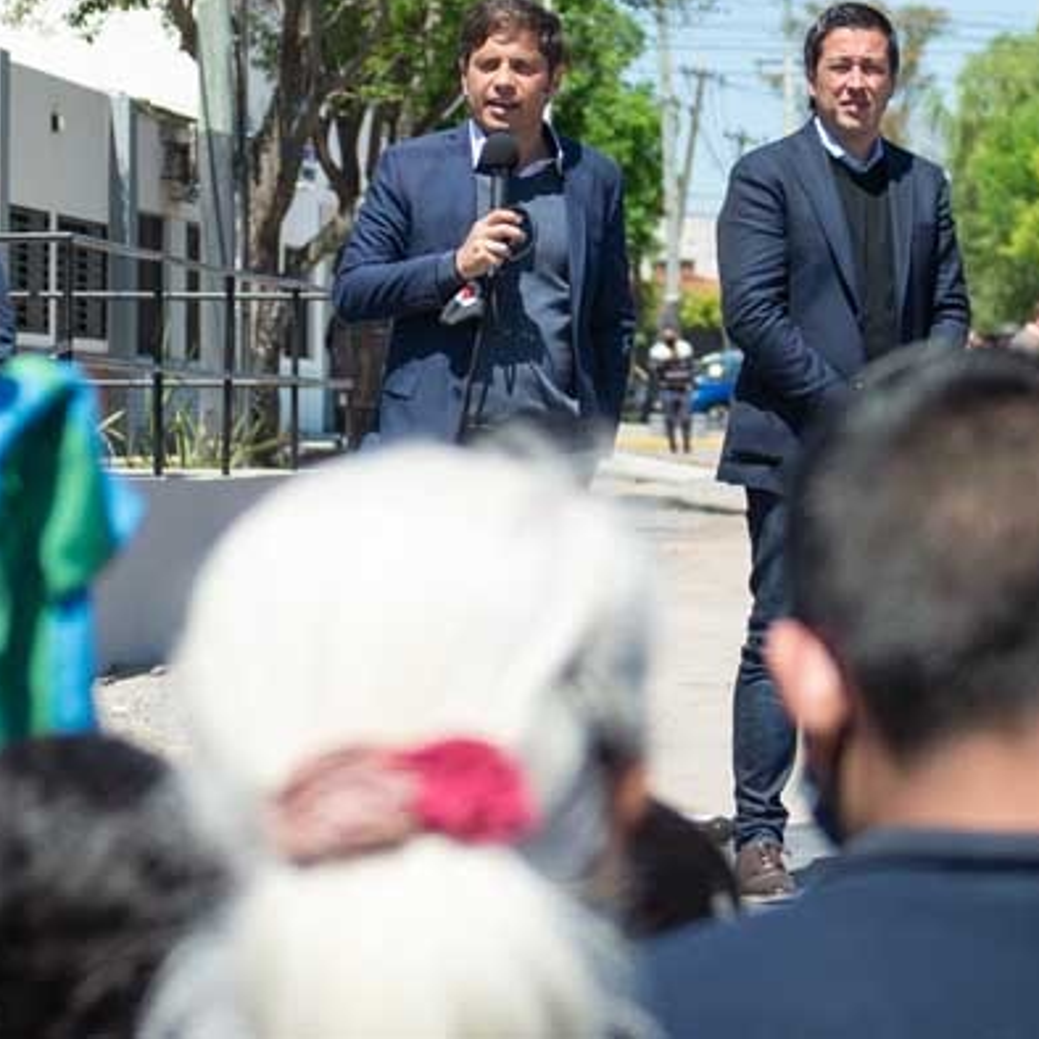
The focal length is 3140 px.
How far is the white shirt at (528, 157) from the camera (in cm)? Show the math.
Edge pixels: (467, 148), (565, 151)
Physical size: about 20.2 cm
Apparent size = sqrt((565 - 467)^2 + (151 - 148)^2) = 98 px
Distance from the camera = focal length * physical size / apparent size = 3140 * 20.2 / 98 = 647.2 cm
